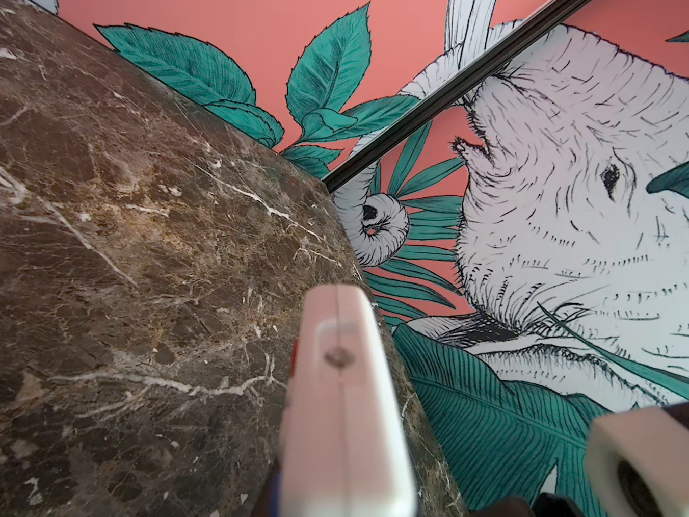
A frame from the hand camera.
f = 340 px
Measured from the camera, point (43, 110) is 272 mm away.
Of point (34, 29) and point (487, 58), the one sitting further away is point (487, 58).
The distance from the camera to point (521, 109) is 715 mm.
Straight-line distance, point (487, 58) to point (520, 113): 131 mm.
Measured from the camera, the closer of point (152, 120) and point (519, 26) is point (152, 120).
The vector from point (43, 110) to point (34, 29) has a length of 95 mm.
